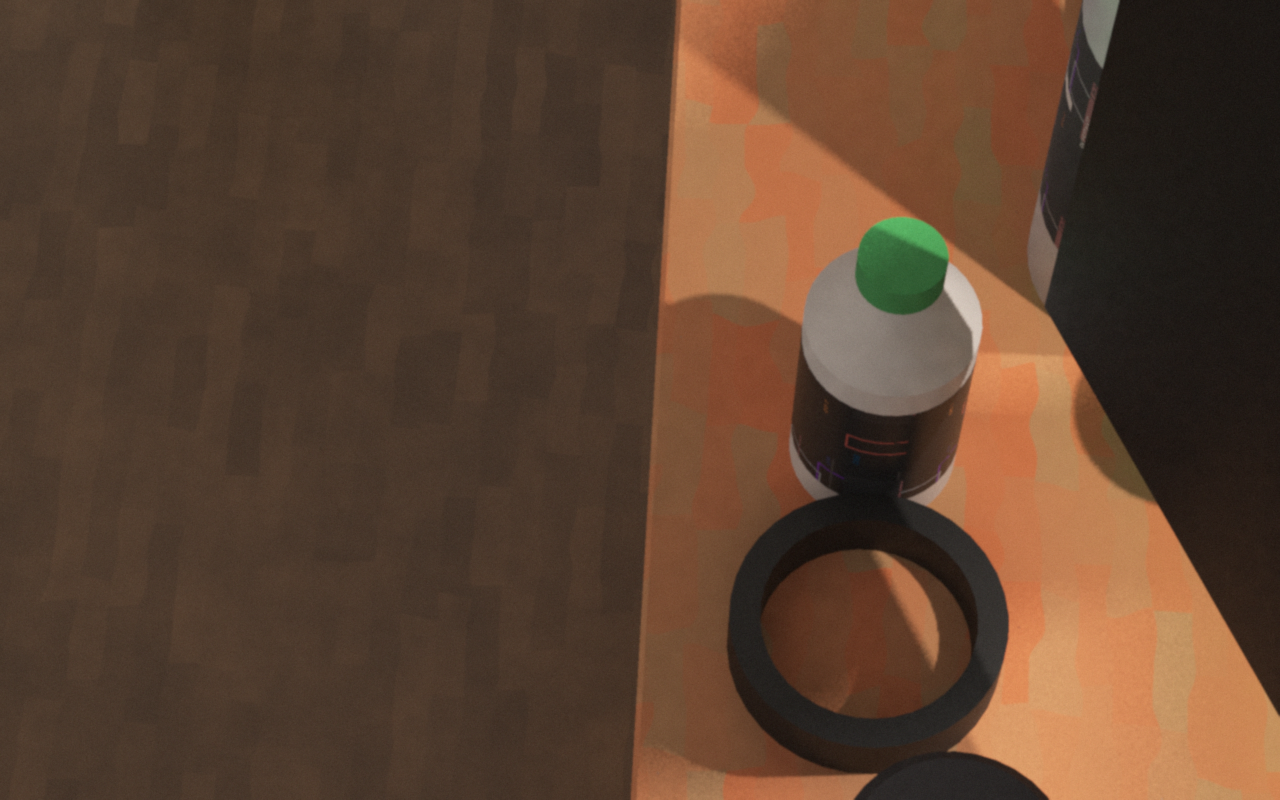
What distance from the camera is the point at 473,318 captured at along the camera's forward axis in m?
2.261

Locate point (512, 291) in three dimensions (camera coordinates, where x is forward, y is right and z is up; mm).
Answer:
(2272, -93, 79)

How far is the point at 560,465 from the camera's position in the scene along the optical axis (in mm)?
2204

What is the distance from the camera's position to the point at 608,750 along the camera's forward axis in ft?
6.891

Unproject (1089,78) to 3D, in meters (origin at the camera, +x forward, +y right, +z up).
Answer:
(1.053, 0.152, 0.108)

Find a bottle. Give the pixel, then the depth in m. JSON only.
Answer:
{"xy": [884, 367], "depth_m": 1.044}

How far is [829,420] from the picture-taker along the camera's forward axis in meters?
1.080

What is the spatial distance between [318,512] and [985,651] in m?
1.156

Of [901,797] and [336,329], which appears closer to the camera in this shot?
[901,797]

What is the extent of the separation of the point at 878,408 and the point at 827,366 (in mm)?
23

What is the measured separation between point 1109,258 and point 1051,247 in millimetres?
208

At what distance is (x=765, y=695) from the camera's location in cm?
107.2

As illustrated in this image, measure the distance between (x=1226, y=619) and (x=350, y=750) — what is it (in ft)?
3.992

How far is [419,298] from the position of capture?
2269 millimetres

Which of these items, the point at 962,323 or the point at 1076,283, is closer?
the point at 1076,283

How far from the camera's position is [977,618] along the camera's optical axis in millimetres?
1089

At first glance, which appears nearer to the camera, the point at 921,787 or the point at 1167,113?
the point at 1167,113

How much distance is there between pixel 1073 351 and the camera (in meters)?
0.997
